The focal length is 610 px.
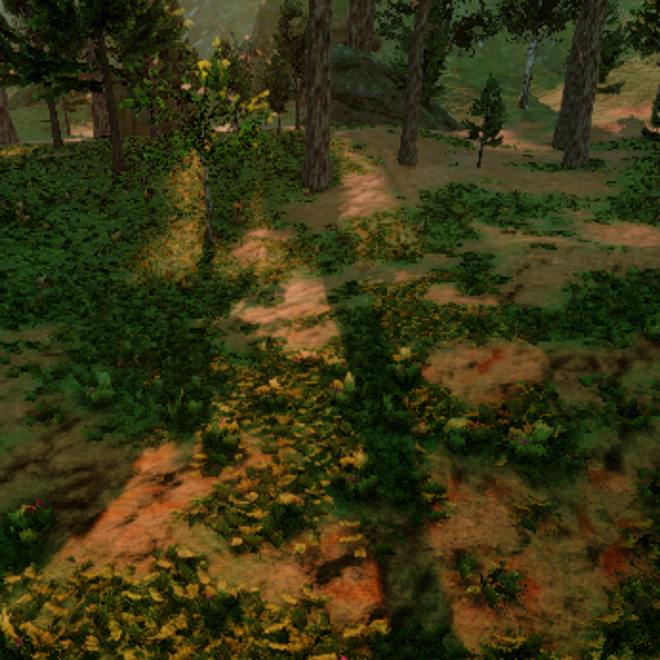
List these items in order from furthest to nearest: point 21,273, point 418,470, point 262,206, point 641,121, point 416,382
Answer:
point 641,121 → point 262,206 → point 21,273 → point 416,382 → point 418,470

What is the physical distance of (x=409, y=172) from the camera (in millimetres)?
28119

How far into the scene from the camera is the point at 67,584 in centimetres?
665

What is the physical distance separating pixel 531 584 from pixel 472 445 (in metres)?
2.65

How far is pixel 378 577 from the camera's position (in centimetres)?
705

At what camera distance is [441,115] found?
1608 inches

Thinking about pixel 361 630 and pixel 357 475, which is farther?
pixel 357 475

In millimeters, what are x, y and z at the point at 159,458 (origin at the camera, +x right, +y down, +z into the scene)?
(-2716, 2055, 9210)

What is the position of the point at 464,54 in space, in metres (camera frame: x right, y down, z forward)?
(9.76, -20.55, 51.82)

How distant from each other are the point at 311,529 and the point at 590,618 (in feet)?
10.7

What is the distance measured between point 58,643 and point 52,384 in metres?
6.64

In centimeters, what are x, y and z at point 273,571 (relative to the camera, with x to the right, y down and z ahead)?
(-69, 292, 701)

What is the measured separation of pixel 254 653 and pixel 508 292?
11.9 metres

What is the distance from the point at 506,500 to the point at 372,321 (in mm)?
6348

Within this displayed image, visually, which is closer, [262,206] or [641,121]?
[262,206]

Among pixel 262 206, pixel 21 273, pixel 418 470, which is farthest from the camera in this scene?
pixel 262 206

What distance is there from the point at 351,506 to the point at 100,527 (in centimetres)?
345

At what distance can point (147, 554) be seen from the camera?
720 centimetres

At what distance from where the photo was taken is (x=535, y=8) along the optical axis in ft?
140

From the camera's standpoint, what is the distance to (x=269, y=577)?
6925 mm

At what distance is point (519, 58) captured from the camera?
5093 centimetres

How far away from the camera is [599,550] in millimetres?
7786
